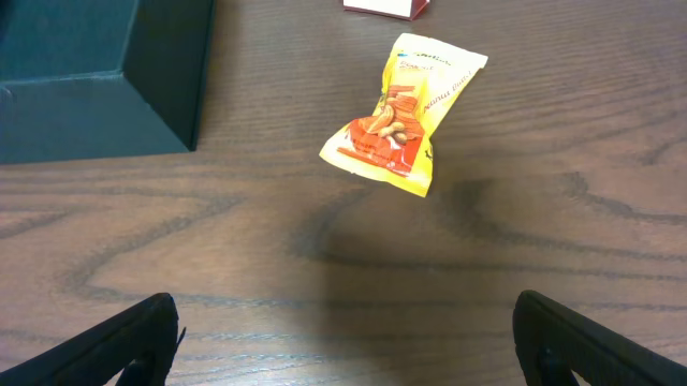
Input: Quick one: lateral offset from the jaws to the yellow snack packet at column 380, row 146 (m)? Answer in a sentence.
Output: The lateral move that lines the hand up with the yellow snack packet at column 380, row 146 is 0.022m to the right.
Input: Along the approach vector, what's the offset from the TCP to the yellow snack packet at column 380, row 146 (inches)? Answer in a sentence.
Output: The along-axis distance from the fingertips to the yellow snack packet at column 380, row 146 works out to 4.6in.
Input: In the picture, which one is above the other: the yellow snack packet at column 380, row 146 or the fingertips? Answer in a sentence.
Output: The yellow snack packet at column 380, row 146 appears above the fingertips in the picture.
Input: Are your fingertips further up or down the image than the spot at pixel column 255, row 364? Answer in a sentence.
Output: In the image, the fingertips appear further up.
